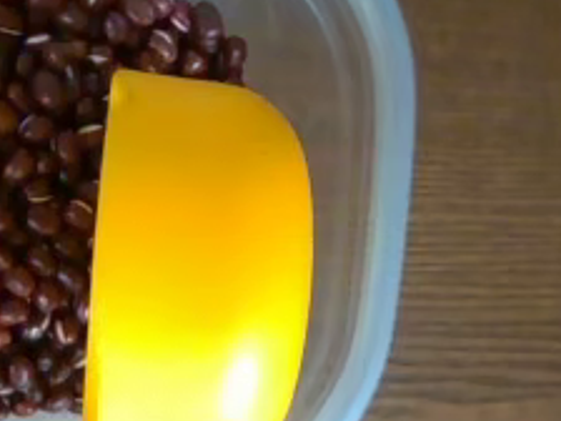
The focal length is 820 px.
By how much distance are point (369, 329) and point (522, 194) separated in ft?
0.457

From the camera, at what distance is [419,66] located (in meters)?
0.255

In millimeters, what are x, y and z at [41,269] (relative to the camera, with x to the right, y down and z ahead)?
(-47, 11, 155)

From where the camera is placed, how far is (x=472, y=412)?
289 mm

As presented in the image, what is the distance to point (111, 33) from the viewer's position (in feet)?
0.531

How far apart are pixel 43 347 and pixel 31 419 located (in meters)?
0.055

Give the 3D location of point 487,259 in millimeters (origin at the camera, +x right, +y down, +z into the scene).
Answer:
(64, 16, 281)

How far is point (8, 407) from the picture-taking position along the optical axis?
6.39 inches

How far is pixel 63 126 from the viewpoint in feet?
0.519

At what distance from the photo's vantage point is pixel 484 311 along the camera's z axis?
0.932ft

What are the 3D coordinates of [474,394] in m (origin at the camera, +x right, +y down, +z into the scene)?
(0.063, 0.062, 0.288)

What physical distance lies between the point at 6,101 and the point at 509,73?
0.565 ft

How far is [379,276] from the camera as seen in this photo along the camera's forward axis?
0.524 feet

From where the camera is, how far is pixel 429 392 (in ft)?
0.911

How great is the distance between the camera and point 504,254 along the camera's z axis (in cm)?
28.4
